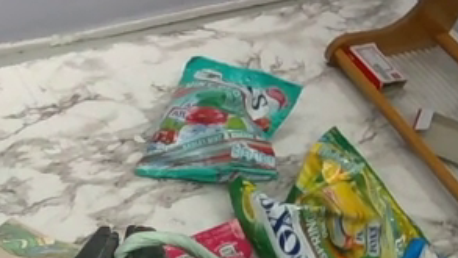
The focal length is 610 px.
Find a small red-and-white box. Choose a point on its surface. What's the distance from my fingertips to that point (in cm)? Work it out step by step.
Where the fingertips would meet: pixel (122, 240), depth ≈ 14.9 cm
Small red-and-white box: pixel (371, 61), depth ≈ 70.9 cm
Forward = object depth − fingertip depth = 70.9 − 14.9 = 56.0 cm
Right of the fingertips ≈ 26.1 cm
Down from the fingertips ≈ -13.8 cm
Straight-line distance = √(forward² + right² + down²) = √(56.0² + 26.1² + (-13.8)²) = 63.3 cm
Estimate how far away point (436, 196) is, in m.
0.621
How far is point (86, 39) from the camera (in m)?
0.702
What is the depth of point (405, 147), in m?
0.662
